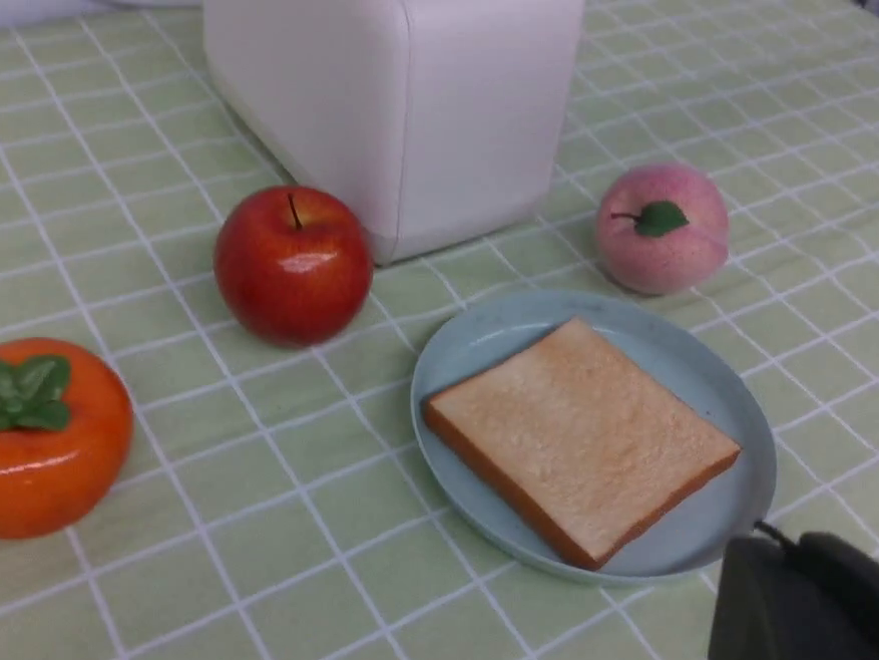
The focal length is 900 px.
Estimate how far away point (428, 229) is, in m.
0.503
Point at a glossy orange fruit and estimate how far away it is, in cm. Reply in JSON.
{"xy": [21, 424], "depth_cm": 34.9}
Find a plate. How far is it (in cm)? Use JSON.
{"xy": [493, 329], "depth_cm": 50.1}
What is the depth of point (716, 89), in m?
0.775
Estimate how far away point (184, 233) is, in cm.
53.2
